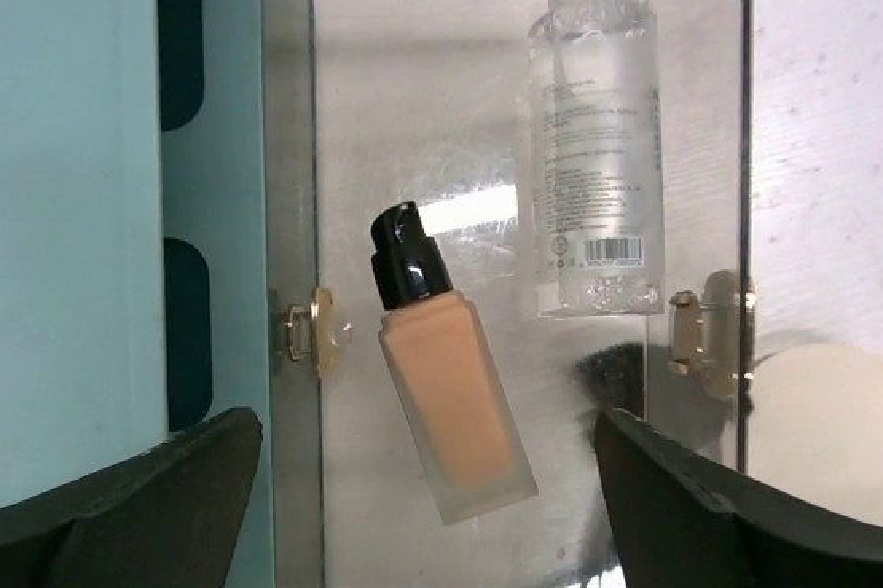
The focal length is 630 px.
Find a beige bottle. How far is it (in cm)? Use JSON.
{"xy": [448, 380], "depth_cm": 19.4}
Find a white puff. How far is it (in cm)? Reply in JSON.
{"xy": [839, 434], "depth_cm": 27.9}
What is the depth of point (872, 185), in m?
0.301
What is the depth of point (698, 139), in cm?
18.4
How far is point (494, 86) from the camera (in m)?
0.305
